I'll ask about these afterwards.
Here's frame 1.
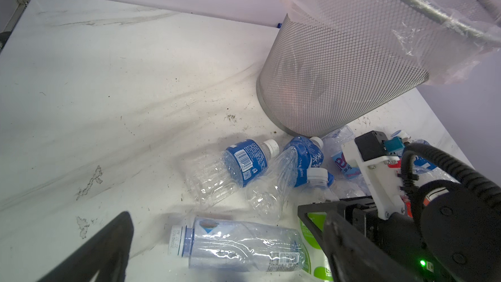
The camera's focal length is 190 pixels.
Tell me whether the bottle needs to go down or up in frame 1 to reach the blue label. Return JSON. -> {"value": "up"}
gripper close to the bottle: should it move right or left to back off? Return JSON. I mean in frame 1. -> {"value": "left"}
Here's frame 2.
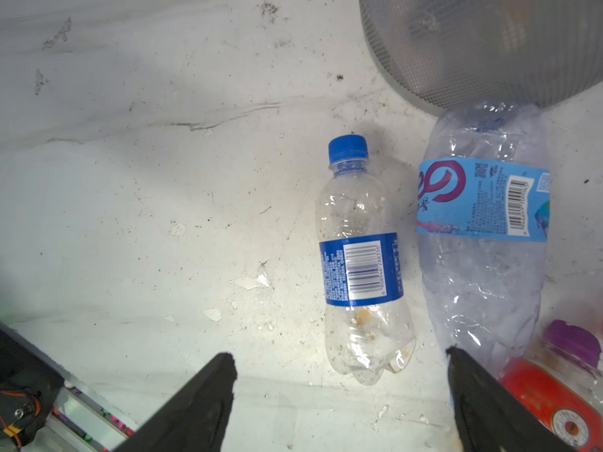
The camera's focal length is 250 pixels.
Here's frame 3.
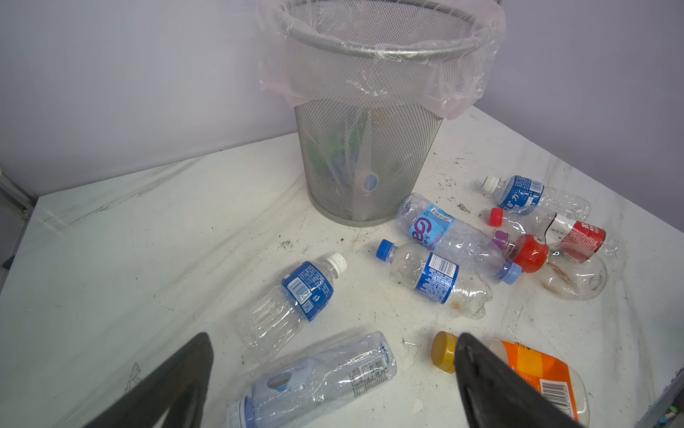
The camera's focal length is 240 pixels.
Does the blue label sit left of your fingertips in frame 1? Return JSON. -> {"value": false}
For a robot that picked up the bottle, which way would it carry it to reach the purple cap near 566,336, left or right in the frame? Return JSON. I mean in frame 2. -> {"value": "right"}
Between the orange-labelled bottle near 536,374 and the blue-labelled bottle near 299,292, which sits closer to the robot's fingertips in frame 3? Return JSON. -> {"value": "blue-labelled bottle"}
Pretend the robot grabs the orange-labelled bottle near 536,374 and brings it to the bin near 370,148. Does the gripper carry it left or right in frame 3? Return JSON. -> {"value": "left"}
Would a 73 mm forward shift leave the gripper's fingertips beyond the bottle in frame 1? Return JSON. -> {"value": false}
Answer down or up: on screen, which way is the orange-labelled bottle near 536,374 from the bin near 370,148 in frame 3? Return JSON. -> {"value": "down"}
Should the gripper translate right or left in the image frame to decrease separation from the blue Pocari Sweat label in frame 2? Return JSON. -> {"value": "right"}
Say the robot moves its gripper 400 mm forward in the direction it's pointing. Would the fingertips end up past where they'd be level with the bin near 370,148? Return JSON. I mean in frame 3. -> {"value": true}
